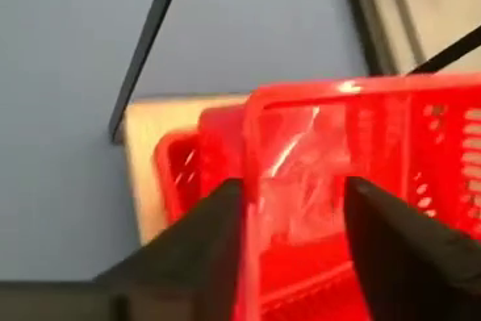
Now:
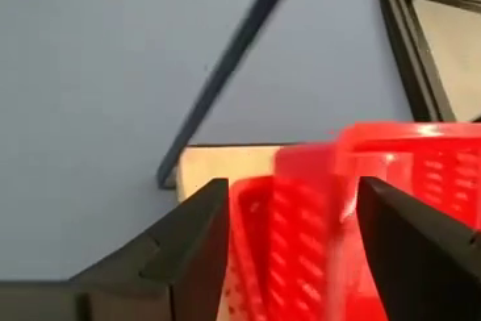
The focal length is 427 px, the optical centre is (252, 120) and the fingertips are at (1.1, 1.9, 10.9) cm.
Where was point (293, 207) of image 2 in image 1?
[216, 165]
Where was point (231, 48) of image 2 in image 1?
[155, 3]
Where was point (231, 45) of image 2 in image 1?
[154, 1]
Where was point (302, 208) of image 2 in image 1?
[224, 166]
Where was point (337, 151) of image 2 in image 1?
[247, 115]
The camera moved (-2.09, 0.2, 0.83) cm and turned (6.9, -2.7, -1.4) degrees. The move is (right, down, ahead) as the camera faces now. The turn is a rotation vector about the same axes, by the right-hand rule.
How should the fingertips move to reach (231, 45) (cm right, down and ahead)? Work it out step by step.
Same point in image 1: (154, 1)
Lens distortion: small
With the camera's turn undone = (154, 1) rotated by (-6.9, 2.7, 1.4) degrees = (179, 54)
Disparity in x = 179 − 231 = -52 px
Pixels from centre = 179 − 252 = -73 px
Depth = (focal length × move right − pixels from centre × move ahead) / disparity = (427 × (-2.09) − (-73) × 0.83) / (-52) = (-892.43 − (-60.59)) / (-52) = -831.84 / (-52) = 16.0 cm
Right of the camera = (x − centre x) × depth / focal length = (231 − 252) × 16.0 / 427 = -0.8 cm
Down from the camera = (y − centre y) × depth / focal length = (45 − 120) × 16.0 / 427 = -2.8 cm
From the fingertips = (right, down, depth) − fingertips = (-0.8, -2.8, 16.0) − (1.1, 1.9, 10.9) = (-1.9, -4.7, 5.1) cm
Would closing now pinch that exact spot? no
